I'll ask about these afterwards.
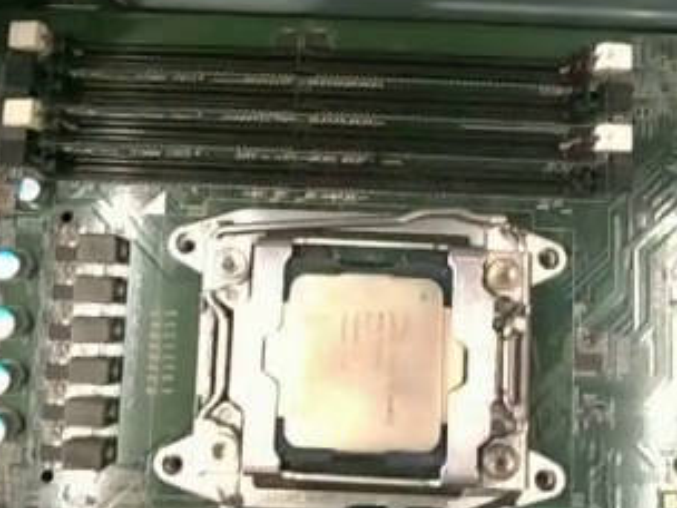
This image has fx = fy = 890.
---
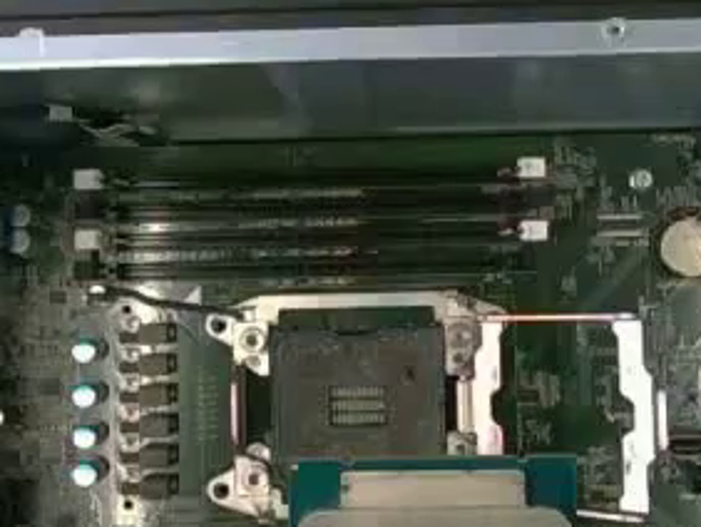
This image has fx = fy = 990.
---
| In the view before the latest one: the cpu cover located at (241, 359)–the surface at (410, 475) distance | 50 mm |
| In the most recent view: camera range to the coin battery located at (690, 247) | 330 mm |
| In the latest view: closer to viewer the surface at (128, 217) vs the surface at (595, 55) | the surface at (595, 55) |
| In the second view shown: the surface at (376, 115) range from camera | 309 mm |
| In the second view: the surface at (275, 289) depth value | 341 mm |
